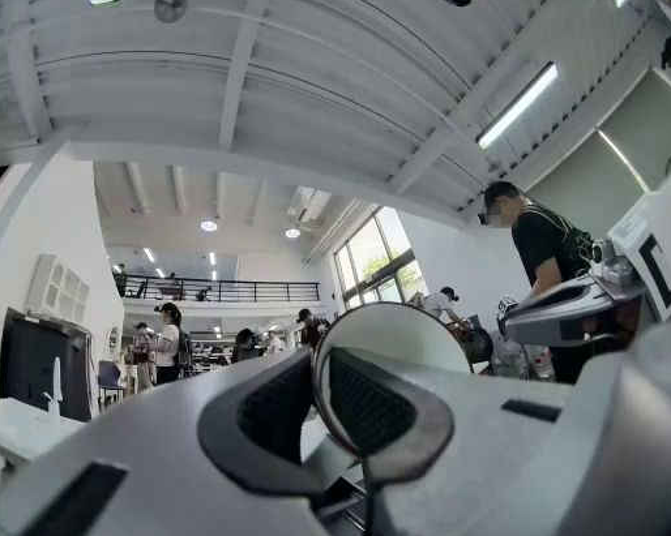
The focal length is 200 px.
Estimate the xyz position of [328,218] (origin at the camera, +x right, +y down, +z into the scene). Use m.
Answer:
(-0.261, -1.878, 7.267)

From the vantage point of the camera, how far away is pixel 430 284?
4.150 metres

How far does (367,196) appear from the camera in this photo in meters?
2.203

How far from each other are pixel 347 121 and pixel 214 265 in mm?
7115

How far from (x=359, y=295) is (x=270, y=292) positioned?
10.781 feet

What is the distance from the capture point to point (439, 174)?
2442 mm

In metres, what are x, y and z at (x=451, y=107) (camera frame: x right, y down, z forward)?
(1.217, -1.604, 1.501)

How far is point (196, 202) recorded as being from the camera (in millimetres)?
5863

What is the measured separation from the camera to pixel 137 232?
4.904 metres

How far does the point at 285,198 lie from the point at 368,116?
18.501 feet

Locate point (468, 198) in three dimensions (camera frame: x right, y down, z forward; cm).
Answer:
(245.3, -123.0, 315.6)

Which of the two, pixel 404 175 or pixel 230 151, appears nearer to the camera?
pixel 230 151

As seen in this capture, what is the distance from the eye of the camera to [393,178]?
7.641ft

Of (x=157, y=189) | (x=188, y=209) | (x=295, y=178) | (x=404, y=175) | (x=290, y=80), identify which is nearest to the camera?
(x=290, y=80)

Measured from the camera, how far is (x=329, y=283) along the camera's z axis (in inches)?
311.82

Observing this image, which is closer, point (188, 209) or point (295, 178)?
point (295, 178)

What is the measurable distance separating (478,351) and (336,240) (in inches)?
243.79

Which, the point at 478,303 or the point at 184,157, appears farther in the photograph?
the point at 478,303

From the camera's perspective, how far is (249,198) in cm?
635.9

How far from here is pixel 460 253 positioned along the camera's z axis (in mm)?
3597

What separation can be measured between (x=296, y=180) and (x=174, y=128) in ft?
4.024

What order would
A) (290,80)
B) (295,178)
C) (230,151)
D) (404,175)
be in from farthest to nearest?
(404,175)
(295,178)
(230,151)
(290,80)

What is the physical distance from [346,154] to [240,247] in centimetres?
647.0
